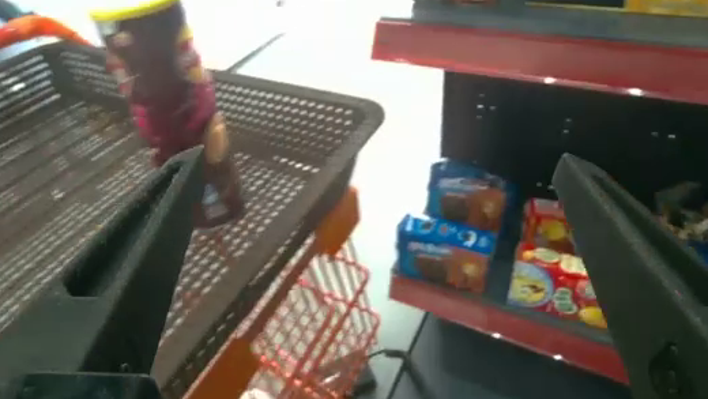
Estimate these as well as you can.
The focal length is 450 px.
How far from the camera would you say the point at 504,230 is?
72.4 cm
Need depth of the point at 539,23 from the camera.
40.8 cm
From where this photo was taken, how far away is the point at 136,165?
48.8 cm
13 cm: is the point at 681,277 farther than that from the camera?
no
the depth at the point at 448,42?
42.2 cm
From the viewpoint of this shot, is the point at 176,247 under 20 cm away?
yes
